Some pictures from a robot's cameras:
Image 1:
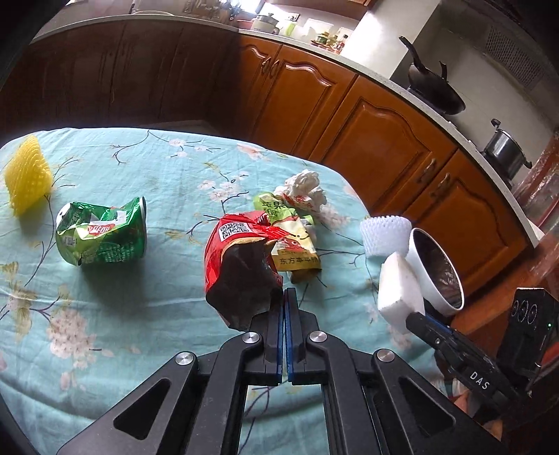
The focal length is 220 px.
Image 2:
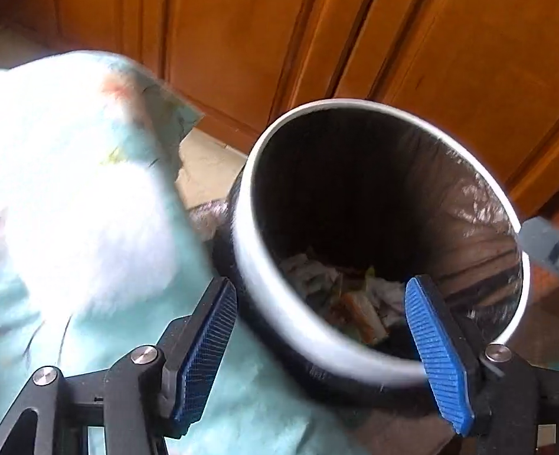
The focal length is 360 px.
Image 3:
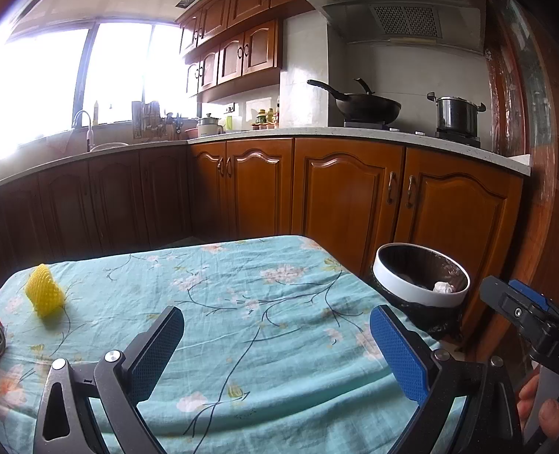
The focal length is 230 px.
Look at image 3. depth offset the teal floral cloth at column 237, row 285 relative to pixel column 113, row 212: -79.0 cm
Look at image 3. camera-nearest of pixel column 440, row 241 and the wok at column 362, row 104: Pixel column 440, row 241
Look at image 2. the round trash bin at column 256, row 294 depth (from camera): 17.6 cm
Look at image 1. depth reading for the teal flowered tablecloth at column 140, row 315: 14.2 cm
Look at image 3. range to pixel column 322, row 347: 23.5 cm
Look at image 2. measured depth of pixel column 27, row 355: 14.3 cm
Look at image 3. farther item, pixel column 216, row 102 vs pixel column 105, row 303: Pixel column 216, row 102
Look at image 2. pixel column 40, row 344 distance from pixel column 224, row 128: 68.7 cm
